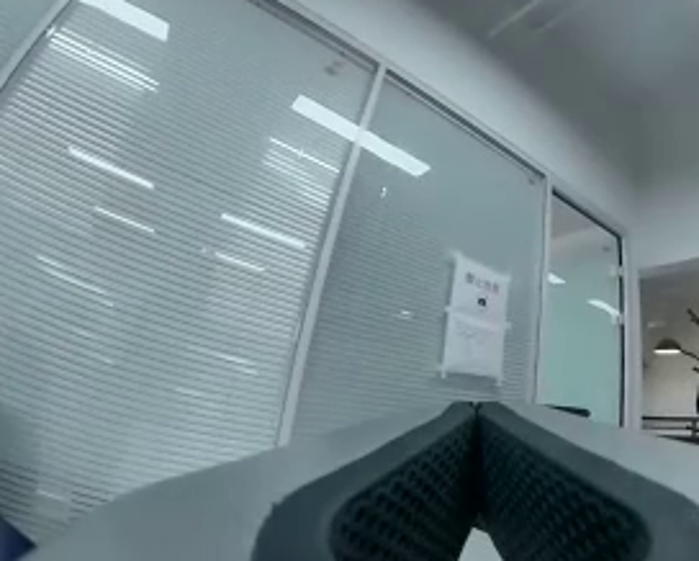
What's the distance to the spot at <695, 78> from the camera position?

1.75 meters

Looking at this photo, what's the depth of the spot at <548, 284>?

1.68 meters

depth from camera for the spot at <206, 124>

1.13 meters

